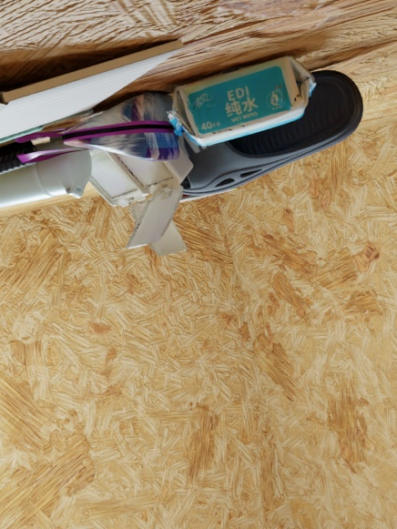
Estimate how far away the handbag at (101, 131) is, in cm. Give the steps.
Edges: (17, 156), (180, 153)
Real span ~ 17.0 cm
Span in pixels = sqrt((180 - 17)**2 + (156 - 153)**2) = 163 px
Focal length ~ 840 px
Depth = focal length * real span / span in pixels = 840 * 17.0 / 163 = 87.6 cm
